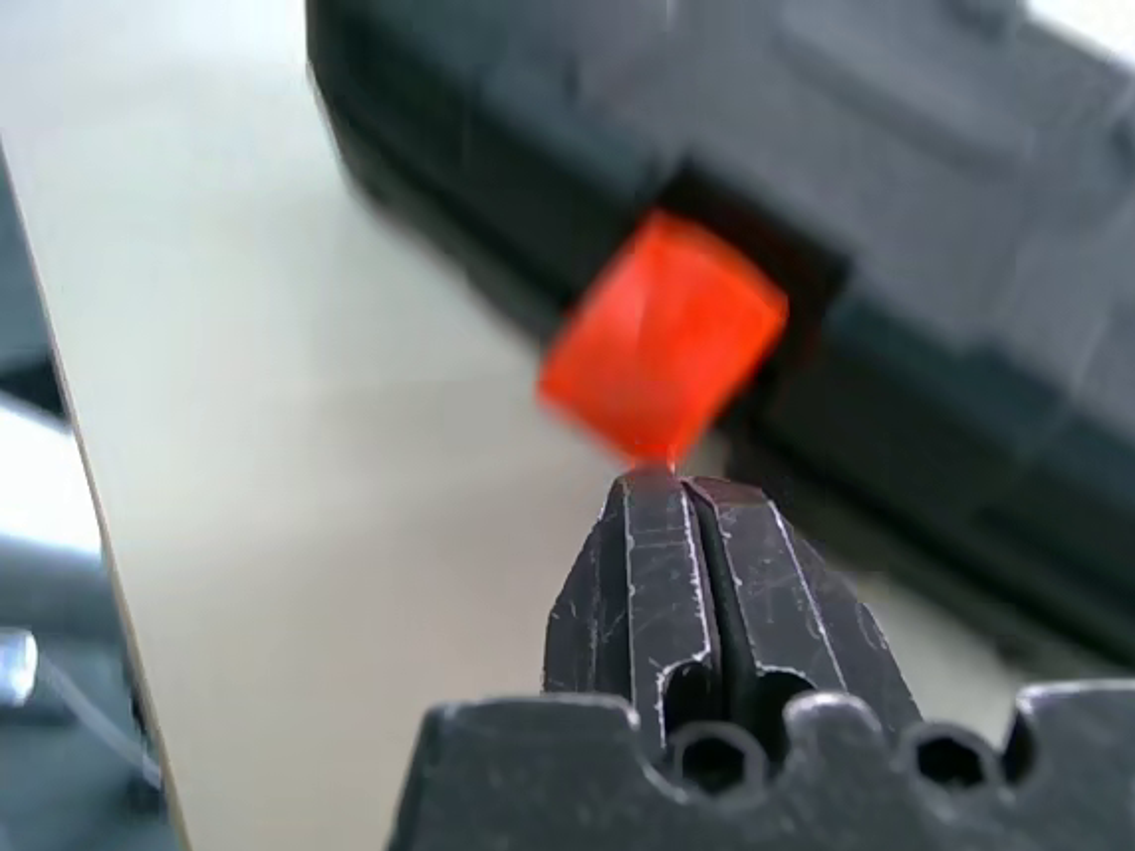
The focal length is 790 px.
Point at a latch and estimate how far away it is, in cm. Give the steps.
Location: (659, 338)
Edges: (591, 288), (731, 396)
Size in pixels = √((731 − 591)² + (396 − 288)²) = 177 px
Real size ≈ 2.9 cm
Distance from the camera = focal length × real size / size in pixels = 790 × 2.9 / 177 = 12.9 cm
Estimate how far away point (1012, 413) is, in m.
0.117
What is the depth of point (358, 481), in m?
0.168
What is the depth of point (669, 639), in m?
0.063
